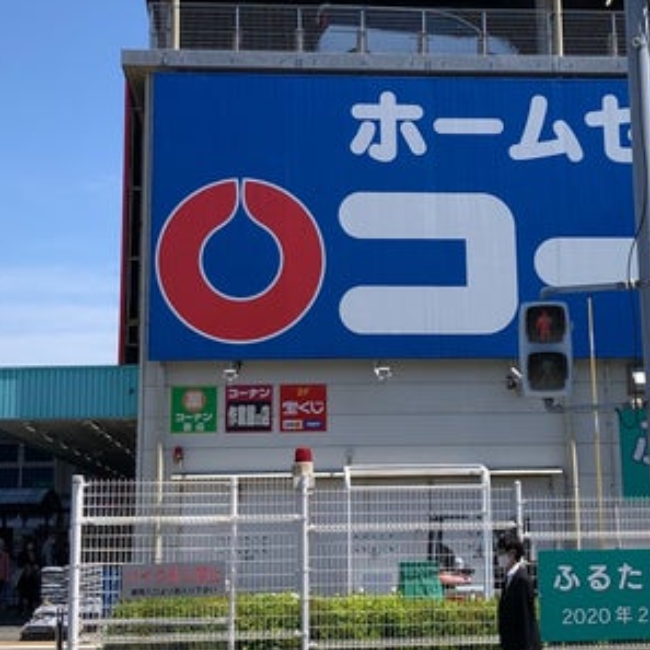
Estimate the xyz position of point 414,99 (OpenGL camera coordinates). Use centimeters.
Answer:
(162, 409, -2571)

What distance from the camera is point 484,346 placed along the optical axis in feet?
81.8

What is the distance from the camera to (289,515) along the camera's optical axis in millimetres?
13740

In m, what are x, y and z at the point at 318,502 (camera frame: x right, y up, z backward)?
(-0.06, -1.80, -14.79)

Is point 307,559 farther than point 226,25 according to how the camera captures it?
No

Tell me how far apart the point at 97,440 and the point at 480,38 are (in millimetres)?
12545

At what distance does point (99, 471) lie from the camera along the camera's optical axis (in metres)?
44.0

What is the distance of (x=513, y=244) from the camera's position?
2528 centimetres

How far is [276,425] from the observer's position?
24893 millimetres

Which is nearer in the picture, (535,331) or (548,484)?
(535,331)

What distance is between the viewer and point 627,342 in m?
25.3

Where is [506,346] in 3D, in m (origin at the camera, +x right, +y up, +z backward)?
(3.17, -0.38, -24.98)

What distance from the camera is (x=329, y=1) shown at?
33.8 metres

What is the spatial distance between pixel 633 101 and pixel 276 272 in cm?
1436

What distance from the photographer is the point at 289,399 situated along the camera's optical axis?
81.8ft

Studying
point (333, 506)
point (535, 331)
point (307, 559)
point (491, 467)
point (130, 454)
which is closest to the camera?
point (535, 331)

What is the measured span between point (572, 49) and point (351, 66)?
15.5ft

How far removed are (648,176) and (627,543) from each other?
622 centimetres

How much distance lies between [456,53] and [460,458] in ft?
24.7

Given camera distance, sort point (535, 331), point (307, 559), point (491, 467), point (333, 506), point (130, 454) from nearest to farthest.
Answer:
1. point (535, 331)
2. point (307, 559)
3. point (333, 506)
4. point (491, 467)
5. point (130, 454)

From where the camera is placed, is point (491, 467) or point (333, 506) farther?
point (491, 467)

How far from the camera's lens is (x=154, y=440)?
81.6 ft

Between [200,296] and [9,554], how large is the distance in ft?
48.6
